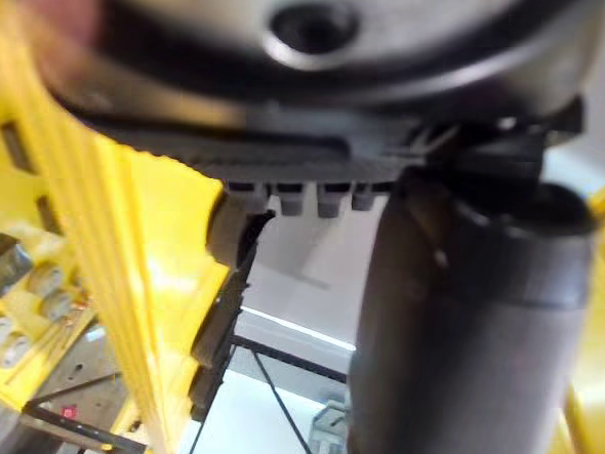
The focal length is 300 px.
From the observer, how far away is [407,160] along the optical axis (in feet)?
0.19

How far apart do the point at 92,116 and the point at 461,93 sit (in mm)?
62

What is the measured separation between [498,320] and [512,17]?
1.67 inches

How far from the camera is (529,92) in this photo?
0.154 feet

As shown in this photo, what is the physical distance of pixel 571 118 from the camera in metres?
0.05

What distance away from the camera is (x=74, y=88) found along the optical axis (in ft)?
0.17

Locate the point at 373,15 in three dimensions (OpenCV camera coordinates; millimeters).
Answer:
(10, -30, 44)

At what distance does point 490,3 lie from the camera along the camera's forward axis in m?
0.04

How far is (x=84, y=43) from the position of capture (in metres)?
0.05

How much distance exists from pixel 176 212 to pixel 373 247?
0.162 ft

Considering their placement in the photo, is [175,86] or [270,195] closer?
[175,86]

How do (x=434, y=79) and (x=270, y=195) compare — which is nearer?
(x=434, y=79)

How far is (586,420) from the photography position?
0.14 metres

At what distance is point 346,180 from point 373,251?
0.062ft

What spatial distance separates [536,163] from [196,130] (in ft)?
0.20

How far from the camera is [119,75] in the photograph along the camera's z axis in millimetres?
52

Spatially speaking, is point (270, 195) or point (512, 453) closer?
point (512, 453)

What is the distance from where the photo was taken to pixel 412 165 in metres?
0.06

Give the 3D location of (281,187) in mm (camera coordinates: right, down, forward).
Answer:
(-6, -11, 89)

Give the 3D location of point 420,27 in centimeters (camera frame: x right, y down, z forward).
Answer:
(1.7, -2.8, 4.4)

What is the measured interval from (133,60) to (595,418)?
0.770ft
